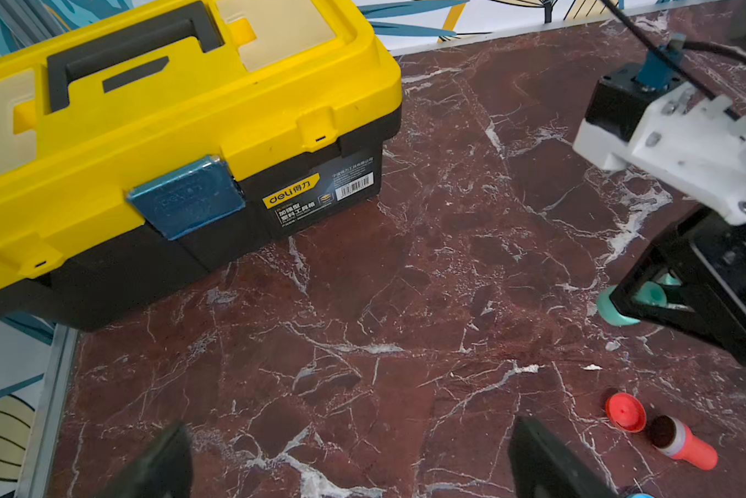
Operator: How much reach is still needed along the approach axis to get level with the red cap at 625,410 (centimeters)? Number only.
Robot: 14.0
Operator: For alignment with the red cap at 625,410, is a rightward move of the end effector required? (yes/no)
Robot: yes
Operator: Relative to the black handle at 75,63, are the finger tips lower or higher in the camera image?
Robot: lower
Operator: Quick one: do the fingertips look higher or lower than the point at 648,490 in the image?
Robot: higher
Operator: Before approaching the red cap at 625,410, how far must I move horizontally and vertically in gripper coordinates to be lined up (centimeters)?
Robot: right 22.1, down 17.2
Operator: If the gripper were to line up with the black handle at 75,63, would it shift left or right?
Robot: left
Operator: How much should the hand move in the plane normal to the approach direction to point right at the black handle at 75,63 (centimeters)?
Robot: left 21.1, up 6.3
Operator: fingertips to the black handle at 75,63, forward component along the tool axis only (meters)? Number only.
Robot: 0.242
